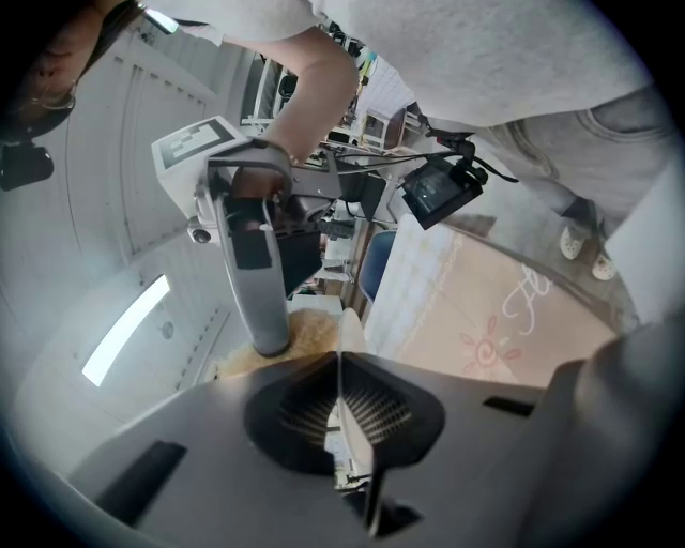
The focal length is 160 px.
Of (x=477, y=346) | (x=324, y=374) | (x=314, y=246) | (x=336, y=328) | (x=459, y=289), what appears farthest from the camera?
(x=459, y=289)

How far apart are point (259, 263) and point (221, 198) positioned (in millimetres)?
54

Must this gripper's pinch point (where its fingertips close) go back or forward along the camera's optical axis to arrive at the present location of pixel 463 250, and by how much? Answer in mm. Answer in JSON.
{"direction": "forward", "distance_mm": 179}

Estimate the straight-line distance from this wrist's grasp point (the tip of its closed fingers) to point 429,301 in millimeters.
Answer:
350

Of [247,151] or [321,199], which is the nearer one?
[247,151]

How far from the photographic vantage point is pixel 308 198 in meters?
0.126

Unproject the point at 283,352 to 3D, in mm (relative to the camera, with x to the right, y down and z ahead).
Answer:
(-37, 52, 95)

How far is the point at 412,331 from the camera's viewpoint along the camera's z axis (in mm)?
423

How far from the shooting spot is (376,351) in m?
0.604

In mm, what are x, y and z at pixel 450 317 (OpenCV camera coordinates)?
(241, 97, 308)

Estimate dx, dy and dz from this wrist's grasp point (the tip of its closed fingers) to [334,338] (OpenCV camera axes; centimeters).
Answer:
(-1.2, -0.6, 0.2)

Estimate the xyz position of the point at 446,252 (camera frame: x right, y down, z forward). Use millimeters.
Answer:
(251, -50, 338)

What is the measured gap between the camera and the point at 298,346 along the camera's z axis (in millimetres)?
100

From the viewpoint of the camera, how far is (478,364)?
213mm

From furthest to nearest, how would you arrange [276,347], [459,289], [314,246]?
[459,289] → [314,246] → [276,347]

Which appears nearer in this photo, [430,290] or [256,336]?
[256,336]

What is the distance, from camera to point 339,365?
81 millimetres

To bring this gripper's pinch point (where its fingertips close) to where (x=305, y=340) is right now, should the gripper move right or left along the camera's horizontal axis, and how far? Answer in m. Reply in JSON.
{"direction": "left", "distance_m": 0.031}

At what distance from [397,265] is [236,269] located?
54.4 cm

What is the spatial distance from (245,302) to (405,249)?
52.2cm

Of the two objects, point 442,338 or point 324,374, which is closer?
point 324,374

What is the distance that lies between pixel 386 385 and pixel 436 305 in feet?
1.220

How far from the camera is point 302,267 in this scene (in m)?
0.155

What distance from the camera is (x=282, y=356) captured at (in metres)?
0.094

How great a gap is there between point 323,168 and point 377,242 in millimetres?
650

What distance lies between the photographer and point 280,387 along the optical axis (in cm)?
5.2

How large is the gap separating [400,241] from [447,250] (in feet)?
0.719
